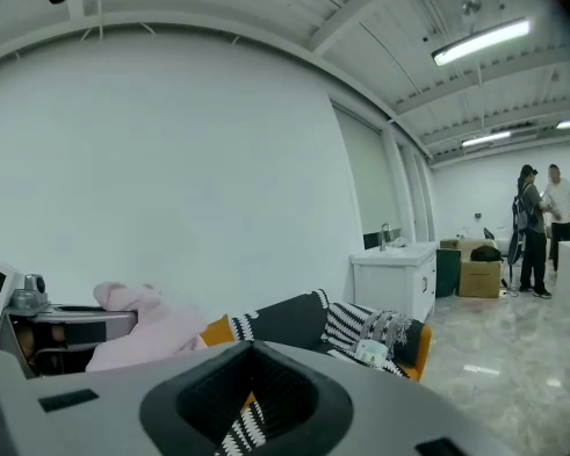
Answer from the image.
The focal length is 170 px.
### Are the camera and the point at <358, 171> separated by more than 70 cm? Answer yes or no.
yes

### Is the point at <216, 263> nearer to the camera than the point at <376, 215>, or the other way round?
The point at <216, 263>, I think.

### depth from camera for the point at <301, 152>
I'd say 119.2 cm.

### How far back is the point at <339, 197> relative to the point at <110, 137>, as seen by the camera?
My estimate is 76.3 cm.

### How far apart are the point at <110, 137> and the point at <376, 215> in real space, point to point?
I get 226.6 cm.

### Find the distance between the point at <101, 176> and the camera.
Around 53.4 cm.

